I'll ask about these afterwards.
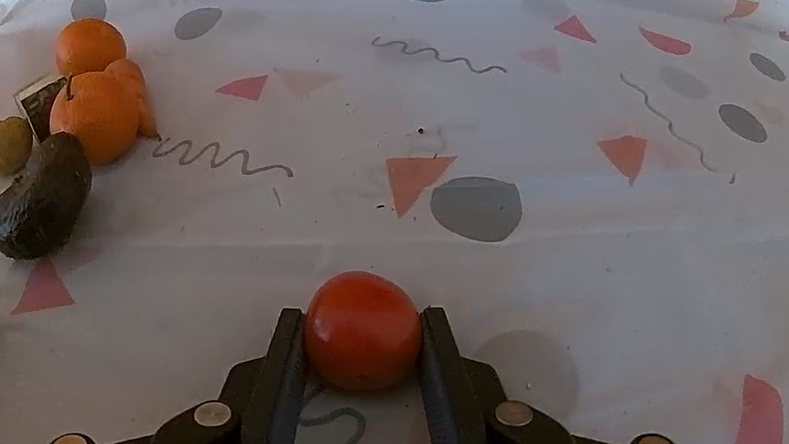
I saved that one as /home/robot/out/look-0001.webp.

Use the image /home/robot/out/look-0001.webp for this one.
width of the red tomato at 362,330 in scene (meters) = 0.027
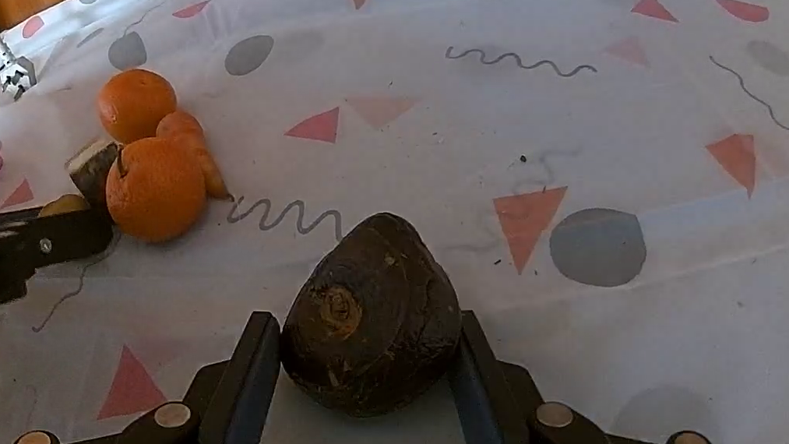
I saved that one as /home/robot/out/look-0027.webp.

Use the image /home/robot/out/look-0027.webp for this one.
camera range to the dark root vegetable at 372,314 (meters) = 0.102
